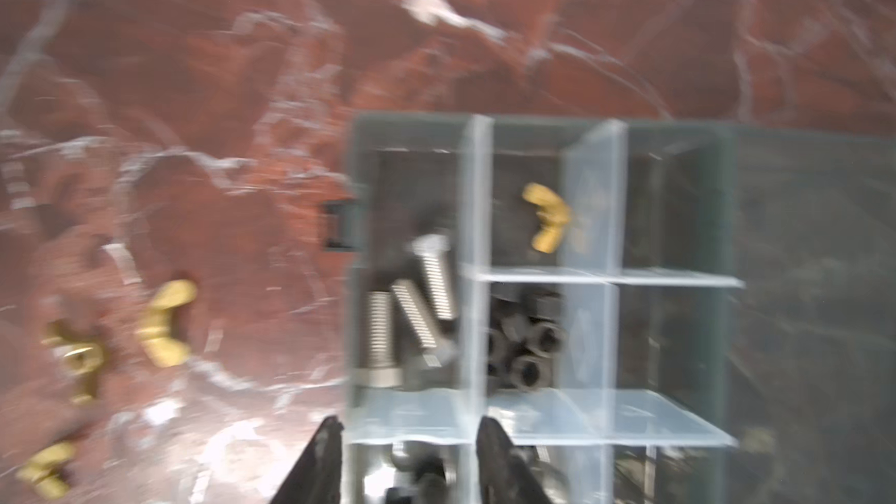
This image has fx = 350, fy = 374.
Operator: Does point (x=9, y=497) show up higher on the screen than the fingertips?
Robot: no
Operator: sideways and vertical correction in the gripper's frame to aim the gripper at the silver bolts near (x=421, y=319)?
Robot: right 0.6 centimeters, then down 4.6 centimeters
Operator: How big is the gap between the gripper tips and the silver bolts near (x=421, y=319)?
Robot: 11.0 centimeters
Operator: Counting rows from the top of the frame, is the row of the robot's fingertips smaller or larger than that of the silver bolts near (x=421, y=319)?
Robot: larger
